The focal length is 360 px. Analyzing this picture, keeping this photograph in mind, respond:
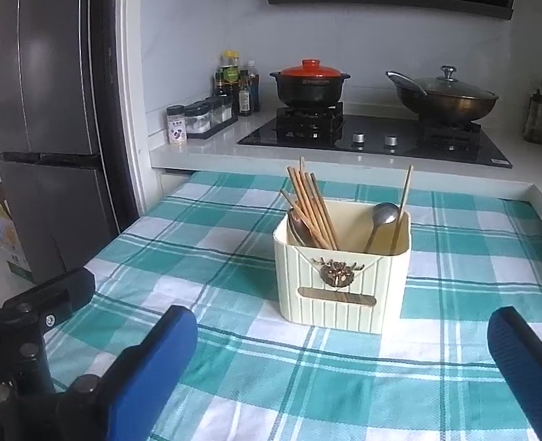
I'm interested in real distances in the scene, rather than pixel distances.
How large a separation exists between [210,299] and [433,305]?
0.326 meters

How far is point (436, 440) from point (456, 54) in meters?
1.256

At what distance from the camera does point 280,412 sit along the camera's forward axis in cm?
34.5

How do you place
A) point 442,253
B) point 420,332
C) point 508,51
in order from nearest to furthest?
1. point 420,332
2. point 442,253
3. point 508,51

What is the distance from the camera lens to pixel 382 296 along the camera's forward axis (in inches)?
15.72

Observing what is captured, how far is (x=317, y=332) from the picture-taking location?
0.447 m

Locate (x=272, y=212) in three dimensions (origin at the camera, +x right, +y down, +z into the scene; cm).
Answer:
(0.3, -1.7, 74.8)

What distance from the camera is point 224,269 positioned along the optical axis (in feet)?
1.913

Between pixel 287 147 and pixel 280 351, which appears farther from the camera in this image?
pixel 287 147

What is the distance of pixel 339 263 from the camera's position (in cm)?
39.3

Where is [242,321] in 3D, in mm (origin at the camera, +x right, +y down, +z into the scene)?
(-42, 137, 475)

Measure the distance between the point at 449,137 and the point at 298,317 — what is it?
75.1cm

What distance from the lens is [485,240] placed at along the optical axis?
0.587m

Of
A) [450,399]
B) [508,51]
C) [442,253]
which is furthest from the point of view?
[508,51]

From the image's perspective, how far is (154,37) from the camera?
899 millimetres

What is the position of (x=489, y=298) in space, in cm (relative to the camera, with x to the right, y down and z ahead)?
(32.2, 12.4, 45.3)

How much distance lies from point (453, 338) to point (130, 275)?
509 millimetres

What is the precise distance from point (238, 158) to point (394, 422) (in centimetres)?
73.0

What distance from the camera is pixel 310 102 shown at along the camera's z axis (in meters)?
1.038

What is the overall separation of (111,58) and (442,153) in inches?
36.94

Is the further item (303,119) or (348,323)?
(303,119)

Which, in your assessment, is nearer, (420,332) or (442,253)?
(420,332)

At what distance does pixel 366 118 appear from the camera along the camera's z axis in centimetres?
121.3
